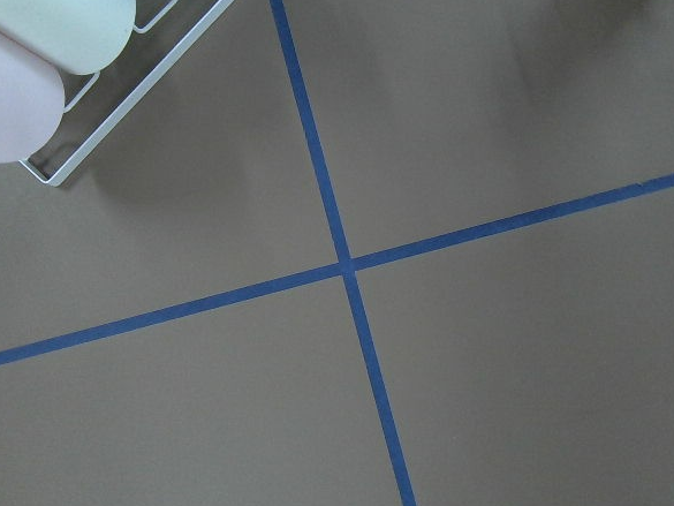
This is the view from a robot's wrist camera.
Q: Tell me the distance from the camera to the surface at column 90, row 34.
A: The distance from the camera to the surface at column 90, row 34 is 32.0 cm.
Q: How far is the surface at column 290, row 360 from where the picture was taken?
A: The distance between the lens and the surface at column 290, row 360 is 41.2 cm.
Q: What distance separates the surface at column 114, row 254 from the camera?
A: Along the camera's viewing axis, the surface at column 114, row 254 is 42.1 cm out.
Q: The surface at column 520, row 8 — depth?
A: Judging by eye, the surface at column 520, row 8 is 42.0 cm from the camera.
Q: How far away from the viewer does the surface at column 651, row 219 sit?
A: Looking through the camera, the surface at column 651, row 219 is about 40.9 cm away.
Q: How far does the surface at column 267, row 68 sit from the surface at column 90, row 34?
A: The actual distance between the surface at column 90, row 34 and the surface at column 267, row 68 is close to 14.0 cm.
